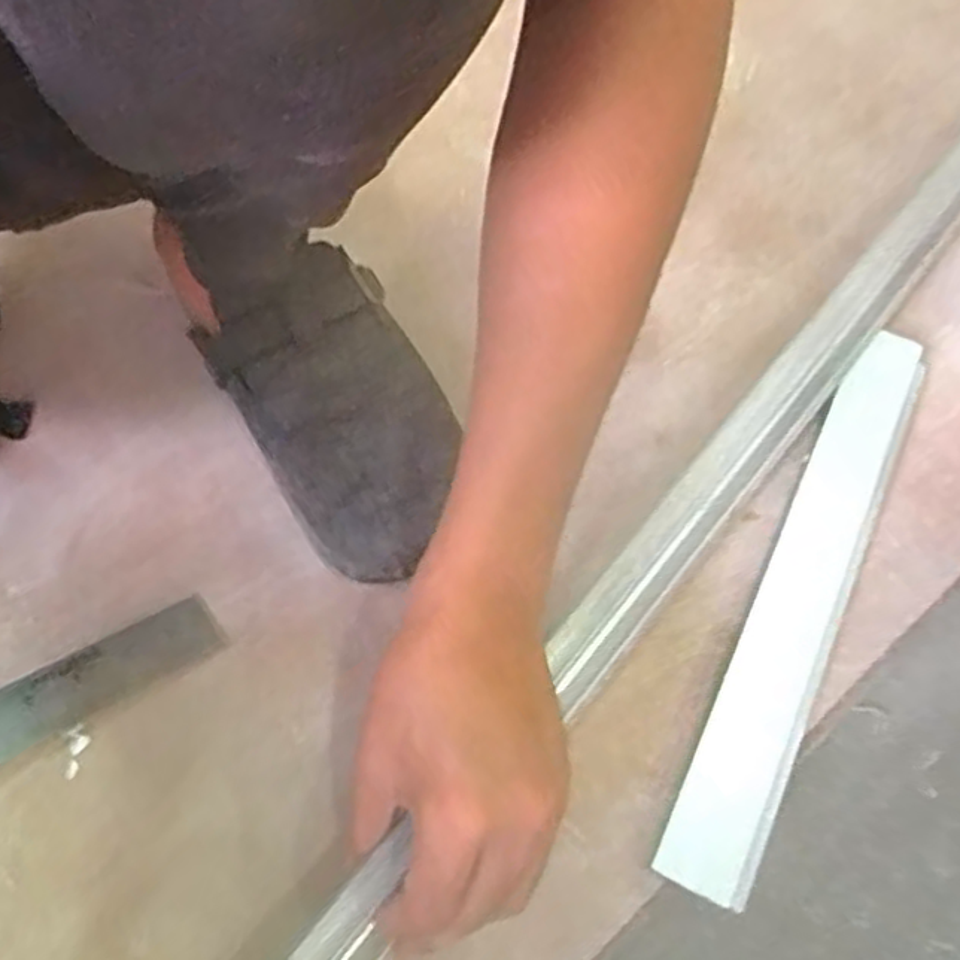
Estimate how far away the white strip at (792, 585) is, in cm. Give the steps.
Edges: (905, 337), (694, 894)
Physical span ≈ 31.2 cm
Apparent span = √((905 - 694)² + (894 - 337)²) = 596 px
Focal length ≈ 870 px
Depth = focal length · physical span / apparent span = 870 · 31.2 / 596 = 45.5 cm
